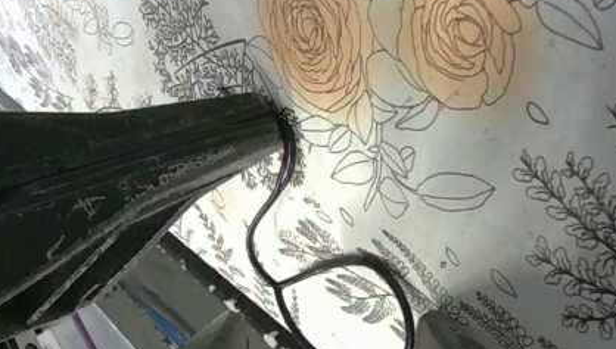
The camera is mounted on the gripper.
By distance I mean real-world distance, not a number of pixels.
Say how far the spot at pixel (338, 150) is from the spot at pixel (77, 25). No need to be exact. Spell it out. sixteen centimetres
please estimate depth for the spot at pixel (438, 147)
No need to be exact. Spell it out. thirteen centimetres
Does the spot at pixel (77, 25) sit beyond the 70 centimetres mark from the camera? (yes/no) no
Tell me if the spot at pixel (338, 150) is nearer to the camera than 20 centimetres. (yes/no) yes
